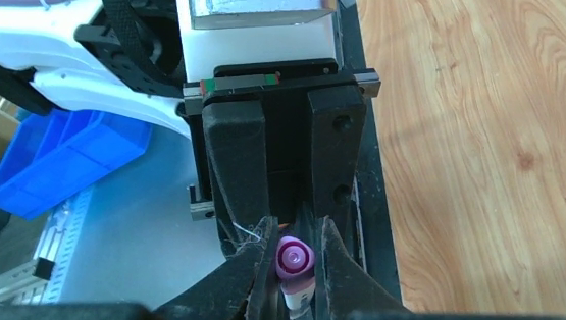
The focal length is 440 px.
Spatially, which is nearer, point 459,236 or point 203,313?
point 203,313

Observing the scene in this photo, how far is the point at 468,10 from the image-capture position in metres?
0.407

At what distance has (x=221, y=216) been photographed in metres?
0.183

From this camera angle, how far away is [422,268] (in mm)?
314

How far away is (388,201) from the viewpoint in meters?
0.362

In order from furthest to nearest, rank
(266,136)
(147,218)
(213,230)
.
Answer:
(147,218) → (213,230) → (266,136)

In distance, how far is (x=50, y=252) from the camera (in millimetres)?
726

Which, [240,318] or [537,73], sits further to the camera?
[537,73]

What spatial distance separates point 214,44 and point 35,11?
24.1 centimetres

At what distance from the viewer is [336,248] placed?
0.112 m

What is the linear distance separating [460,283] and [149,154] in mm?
509

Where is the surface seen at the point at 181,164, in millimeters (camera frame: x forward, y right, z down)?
(601, -135, 7)

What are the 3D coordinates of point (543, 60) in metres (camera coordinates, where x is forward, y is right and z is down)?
(0.332, 0.205, -0.079)

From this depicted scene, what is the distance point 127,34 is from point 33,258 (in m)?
0.662

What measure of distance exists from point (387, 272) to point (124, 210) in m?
0.431

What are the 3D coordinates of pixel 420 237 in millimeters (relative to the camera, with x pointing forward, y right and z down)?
(327, 105, 60)

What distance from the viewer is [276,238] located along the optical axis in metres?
0.126

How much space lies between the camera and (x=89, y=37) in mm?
288

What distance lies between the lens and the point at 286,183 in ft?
0.609

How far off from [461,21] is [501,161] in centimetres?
16.1

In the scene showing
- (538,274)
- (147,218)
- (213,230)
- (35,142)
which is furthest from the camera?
(35,142)

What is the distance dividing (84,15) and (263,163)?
0.682 feet

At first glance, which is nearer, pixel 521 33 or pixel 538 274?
pixel 538 274
